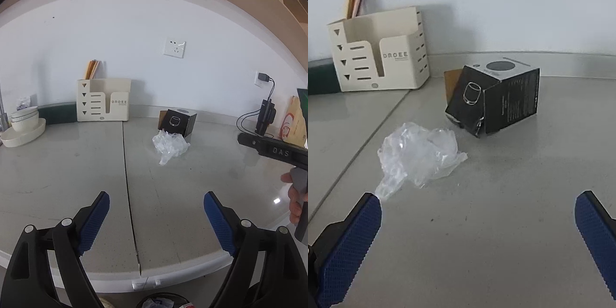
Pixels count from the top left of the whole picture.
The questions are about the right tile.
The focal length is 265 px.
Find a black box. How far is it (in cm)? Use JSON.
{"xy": [496, 100], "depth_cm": 31.9}
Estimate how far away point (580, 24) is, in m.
0.44
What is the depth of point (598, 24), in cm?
43.5
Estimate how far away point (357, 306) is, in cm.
14.8
